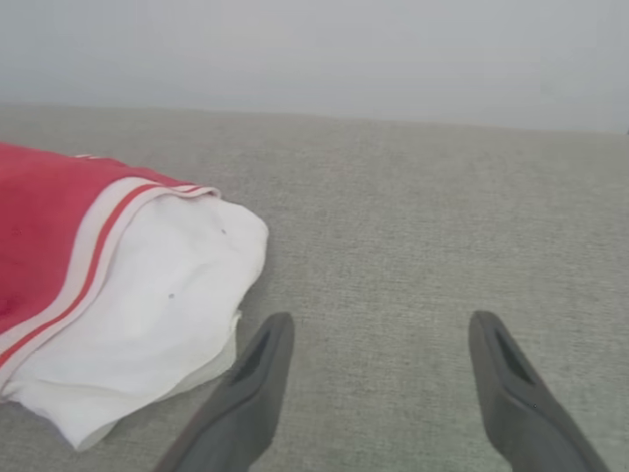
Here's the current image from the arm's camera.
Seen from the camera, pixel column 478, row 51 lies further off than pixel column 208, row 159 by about 4.7 inches.
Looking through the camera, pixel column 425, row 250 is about 8.7 inches away.
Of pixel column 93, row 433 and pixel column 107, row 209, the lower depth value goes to pixel column 93, row 433.
